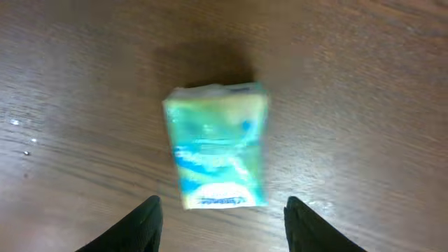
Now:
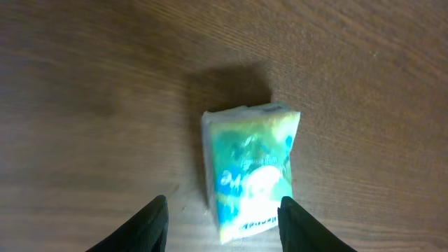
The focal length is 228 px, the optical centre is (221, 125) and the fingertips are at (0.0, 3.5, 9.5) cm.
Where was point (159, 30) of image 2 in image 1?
[129, 6]
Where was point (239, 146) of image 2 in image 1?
[196, 125]
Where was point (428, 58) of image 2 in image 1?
out of view
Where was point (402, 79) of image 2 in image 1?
out of view
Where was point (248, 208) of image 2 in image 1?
[208, 184]
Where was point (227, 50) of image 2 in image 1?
[198, 25]
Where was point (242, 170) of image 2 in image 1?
[200, 147]
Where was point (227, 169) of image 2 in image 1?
[186, 144]
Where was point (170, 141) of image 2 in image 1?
[150, 110]
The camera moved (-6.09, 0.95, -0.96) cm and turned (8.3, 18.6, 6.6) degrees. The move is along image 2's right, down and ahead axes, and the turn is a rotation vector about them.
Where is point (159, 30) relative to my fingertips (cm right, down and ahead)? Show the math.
In image 1: (129, 6)
Lens distortion: small
Corrected for the turn = (129, 6) rotated by (-8.3, -18.6, -6.6) degrees = (22, 42)
Parallax in x = 22 - 159 = -137 px
Pixels from centre = 22 - 221 = -199 px
Depth = (focal length · move right - pixels from centre · move ahead) / parallax = (228 · (-6.09) - (-199) · (-0.96)) / (-137) = (-1388.52 - 191.04) / (-137) = -1579.56 / (-137) = 11.5 cm
Right of the camera = (x - centre x) · depth / focal length = (159 - 221) · 11.5 / 228 = -3.1 cm
Down from the camera = (y - centre y) · depth / focal length = (30 - 125) · 11.5 / 228 = -4.8 cm
From the fingertips = (right, down, depth) - fingertips = (-3.1, -4.8, 11.5) - (0.0, 3.5, 9.5) = (-3.1, -8.3, 2.0) cm
Between the fingers? no
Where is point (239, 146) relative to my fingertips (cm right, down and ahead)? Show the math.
In image 1: (196, 125)
Lens distortion: small
Corrected for the turn = (196, 125) rotated by (-8.3, -18.6, -6.6) degrees = (117, 168)
Parallax in x = 117 - 239 = -122 px
Pixels from centre = 117 - 221 = -104 px
Depth = (focal length · move right - pixels from centre · move ahead) / parallax = (228 · (-6.09) - (-104) · (-0.96)) / (-122) = (-1388.52 - 99.84) / (-122) = -1488.36 / (-122) = 12.2 cm
Right of the camera = (x - centre x) · depth / focal length = (239 - 221) · 12.2 / 228 = 1.0 cm
Down from the camera = (y - centre y) · depth / focal length = (146 - 125) · 12.2 / 228 = 1.1 cm
From the fingertips = (right, down, depth) - fingertips = (1.0, 1.1, 12.2) - (0.0, 3.5, 9.5) = (1.0, -2.4, 2.7) cm
Between the fingers? no
